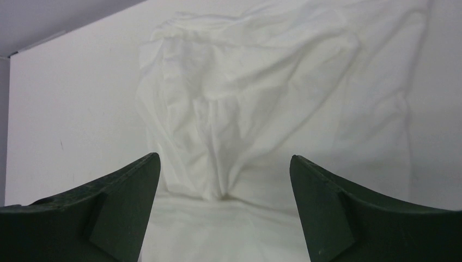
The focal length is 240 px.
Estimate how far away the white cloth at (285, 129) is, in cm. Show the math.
Physical span ≈ 25.4 cm
Endpoints: (148, 131), (406, 129)
Span in pixels = √((406 − 148)² + (131 − 129)²) = 258 px
Depth = focal length × physical span ÷ span in pixels = 240 × 25.4 ÷ 258 = 23.6 cm
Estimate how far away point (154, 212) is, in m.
0.27
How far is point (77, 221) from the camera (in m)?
0.07
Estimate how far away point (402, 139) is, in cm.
17.3
